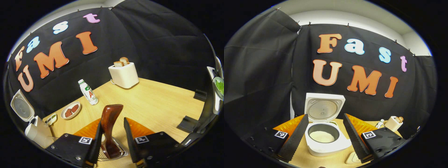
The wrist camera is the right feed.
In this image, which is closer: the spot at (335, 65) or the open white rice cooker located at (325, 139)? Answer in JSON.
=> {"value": "open white rice cooker located at (325, 139)"}
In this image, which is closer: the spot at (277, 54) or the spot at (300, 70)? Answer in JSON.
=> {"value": "spot at (277, 54)"}
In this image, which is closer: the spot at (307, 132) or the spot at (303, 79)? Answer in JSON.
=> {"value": "spot at (307, 132)"}
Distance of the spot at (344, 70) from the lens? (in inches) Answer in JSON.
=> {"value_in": 29.8}
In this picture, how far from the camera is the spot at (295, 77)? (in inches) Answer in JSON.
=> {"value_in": 32.1}
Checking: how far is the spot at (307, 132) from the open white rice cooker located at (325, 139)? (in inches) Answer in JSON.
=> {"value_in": 6.3}
